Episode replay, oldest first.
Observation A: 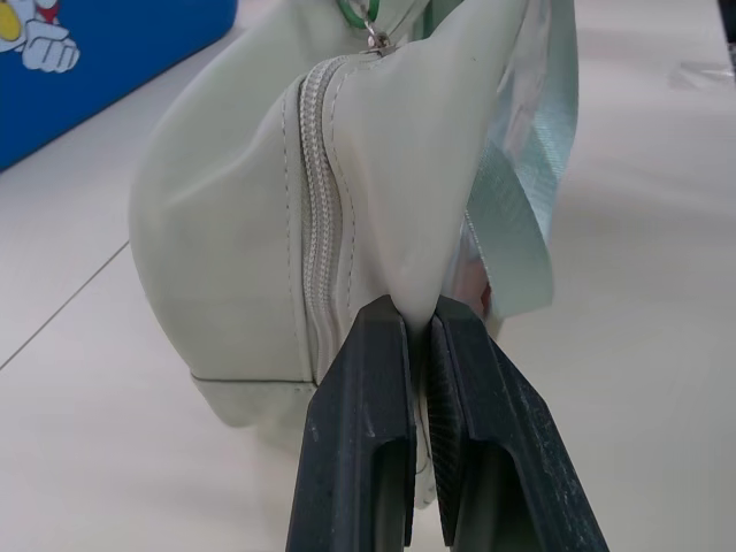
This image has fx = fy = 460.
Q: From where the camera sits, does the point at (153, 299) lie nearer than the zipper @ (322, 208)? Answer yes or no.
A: no
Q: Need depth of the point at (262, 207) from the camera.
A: 102 mm
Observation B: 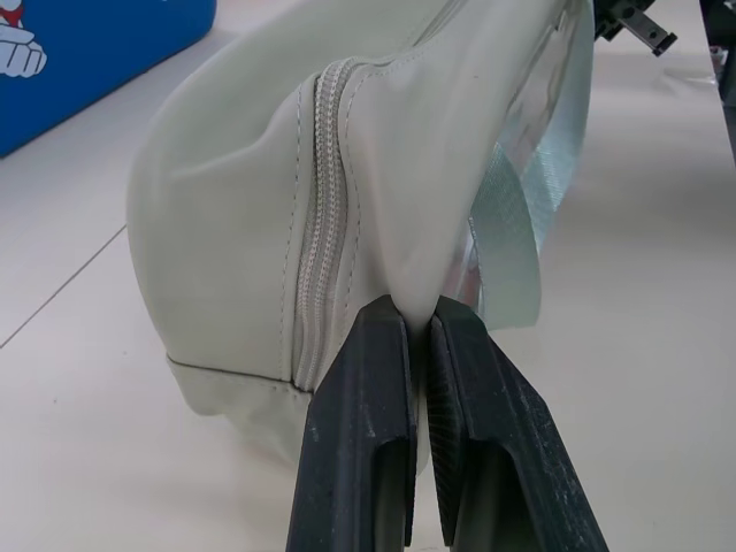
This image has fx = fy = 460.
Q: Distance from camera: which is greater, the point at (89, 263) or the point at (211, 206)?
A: the point at (89, 263)
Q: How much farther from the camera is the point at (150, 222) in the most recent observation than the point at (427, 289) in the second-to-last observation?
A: 34 mm
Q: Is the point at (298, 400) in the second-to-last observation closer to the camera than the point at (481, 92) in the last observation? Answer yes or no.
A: no
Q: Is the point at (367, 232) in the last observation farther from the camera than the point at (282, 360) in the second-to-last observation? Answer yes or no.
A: no
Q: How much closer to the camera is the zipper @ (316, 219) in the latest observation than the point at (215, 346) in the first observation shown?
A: 23 mm
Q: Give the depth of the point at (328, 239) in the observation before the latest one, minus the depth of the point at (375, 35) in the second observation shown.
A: -23 mm
